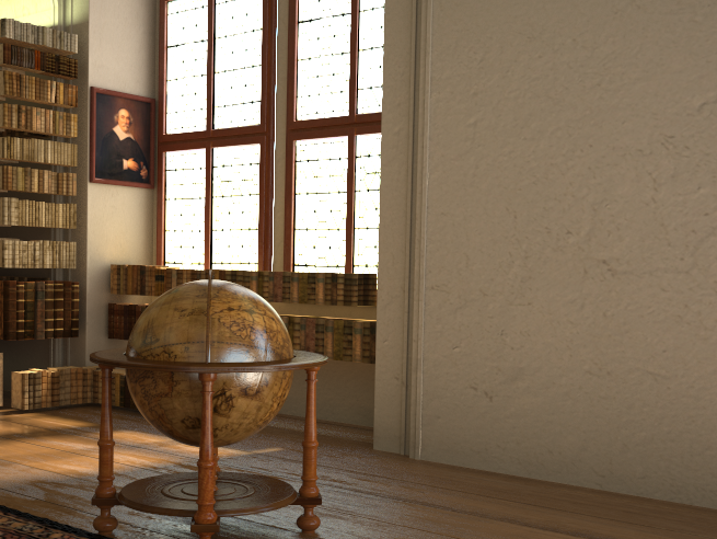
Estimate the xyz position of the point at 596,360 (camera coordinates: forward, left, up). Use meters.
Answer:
(6.64, -1.62, -0.63)

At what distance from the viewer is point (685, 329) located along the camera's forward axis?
6.27 meters

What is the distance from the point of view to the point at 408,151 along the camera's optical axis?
7720mm

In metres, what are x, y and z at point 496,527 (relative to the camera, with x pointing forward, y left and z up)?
(5.52, -0.79, -1.48)

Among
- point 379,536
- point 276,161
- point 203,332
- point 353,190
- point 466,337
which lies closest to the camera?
point 203,332

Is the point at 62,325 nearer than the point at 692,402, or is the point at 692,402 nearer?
the point at 692,402

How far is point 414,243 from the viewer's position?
7.69 m

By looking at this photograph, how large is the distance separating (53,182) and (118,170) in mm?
844

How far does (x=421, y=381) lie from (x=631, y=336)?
1725 millimetres

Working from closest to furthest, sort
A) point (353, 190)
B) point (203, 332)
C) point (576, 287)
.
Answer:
point (203, 332) < point (576, 287) < point (353, 190)

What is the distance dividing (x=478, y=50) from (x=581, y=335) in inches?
87.9

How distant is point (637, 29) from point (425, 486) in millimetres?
3353

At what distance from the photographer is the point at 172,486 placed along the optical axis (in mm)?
5303

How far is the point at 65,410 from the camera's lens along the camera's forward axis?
9611 mm

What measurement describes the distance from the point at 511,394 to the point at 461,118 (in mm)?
2084

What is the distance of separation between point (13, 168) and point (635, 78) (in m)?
6.05

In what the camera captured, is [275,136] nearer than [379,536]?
No

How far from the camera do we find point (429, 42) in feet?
24.6

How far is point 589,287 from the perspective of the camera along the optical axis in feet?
21.9

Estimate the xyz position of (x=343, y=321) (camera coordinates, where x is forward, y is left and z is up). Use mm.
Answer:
(8456, 134, -455)

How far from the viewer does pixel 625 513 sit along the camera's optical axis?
5.95 meters

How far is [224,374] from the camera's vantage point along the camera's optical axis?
190 inches

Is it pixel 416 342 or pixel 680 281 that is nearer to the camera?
pixel 680 281
